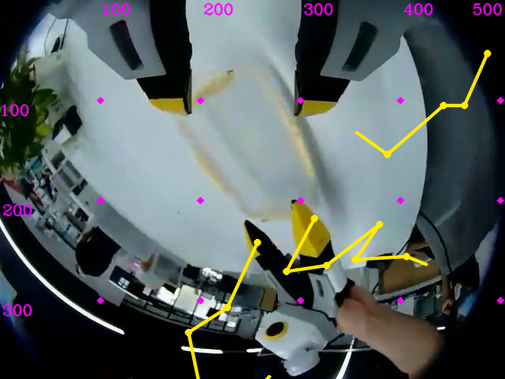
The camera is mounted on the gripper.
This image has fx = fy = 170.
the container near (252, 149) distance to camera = 239 mm.
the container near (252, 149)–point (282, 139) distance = 49 mm.
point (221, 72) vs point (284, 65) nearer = Point (284, 65).
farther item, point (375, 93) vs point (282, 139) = Point (282, 139).
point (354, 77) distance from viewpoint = 52 mm.
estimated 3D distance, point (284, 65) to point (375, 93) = 112 mm.
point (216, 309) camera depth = 3846 mm.
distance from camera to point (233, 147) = 244 mm.
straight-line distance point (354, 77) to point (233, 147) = 203 mm.
